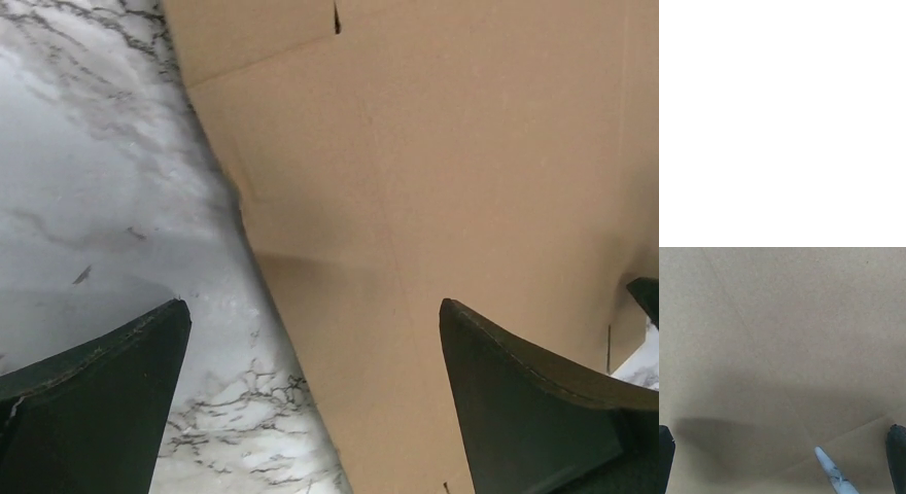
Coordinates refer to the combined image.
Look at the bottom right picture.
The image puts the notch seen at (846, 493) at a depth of 158 millimeters.
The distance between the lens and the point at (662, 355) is 154 millimeters.
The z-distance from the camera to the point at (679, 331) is 151 millimeters.
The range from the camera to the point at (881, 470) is 154 millimeters.
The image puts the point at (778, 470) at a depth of 159 millimeters.
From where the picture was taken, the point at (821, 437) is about 154 millimeters away.
